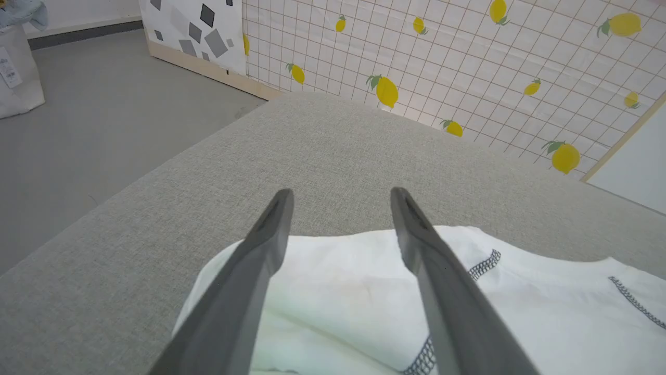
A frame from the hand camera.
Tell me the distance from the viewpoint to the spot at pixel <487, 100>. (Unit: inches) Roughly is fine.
The estimated depth of the spot at pixel <487, 100> from the camera is 30 inches.
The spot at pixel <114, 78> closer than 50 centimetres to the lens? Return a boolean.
false
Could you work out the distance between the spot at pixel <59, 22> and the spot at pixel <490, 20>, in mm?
From the spot at pixel <59, 22> to the spot at pixel <490, 20> it is 1820 millimetres.
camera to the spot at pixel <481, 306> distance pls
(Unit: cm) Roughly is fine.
Looking through the camera, the spot at pixel <481, 306> is about 7 centimetres away.
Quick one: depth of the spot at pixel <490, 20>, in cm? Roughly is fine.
The range from the camera to the spot at pixel <490, 20> is 65 centimetres.
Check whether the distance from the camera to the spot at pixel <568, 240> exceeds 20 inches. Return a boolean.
false
